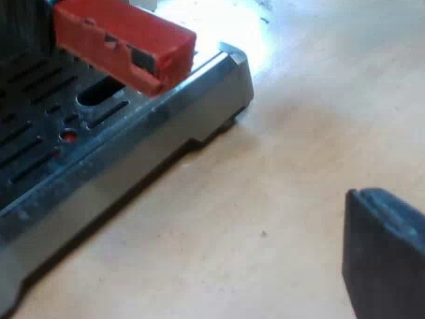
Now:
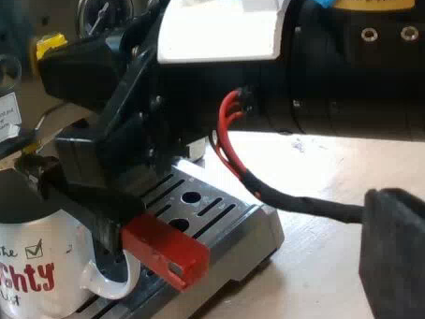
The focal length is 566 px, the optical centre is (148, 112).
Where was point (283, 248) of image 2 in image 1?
[250, 108]
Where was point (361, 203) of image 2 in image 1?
[339, 63]
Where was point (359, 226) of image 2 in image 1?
[338, 87]
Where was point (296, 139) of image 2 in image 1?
out of view
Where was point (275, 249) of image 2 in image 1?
[243, 107]
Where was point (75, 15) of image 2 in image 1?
out of view
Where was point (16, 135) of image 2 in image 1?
out of view
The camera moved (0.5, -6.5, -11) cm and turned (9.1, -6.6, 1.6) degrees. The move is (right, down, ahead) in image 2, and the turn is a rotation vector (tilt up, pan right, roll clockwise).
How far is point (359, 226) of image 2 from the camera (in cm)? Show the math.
Match in image 1: (338, 87)
Lens distortion: small
With the camera's turn undone = (338, 87) rotated by (-9.1, 6.6, -1.6) degrees = (416, 172)
Disparity in x = 416 - 359 = 57 px
Pixels from centre = 416 - 148 = 268 px
Depth = (focal length · move right - pixels from centre · move ahead) / disparity = (566 · 0.5 - 268 · (-11)) / 57 = (283 - (-2948)) / 57 = 3231 / 57 = 56.7 cm
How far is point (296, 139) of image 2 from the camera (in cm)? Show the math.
Match in image 1: out of view, so can't triangulate
Estimated depth ≈ 71.6 cm
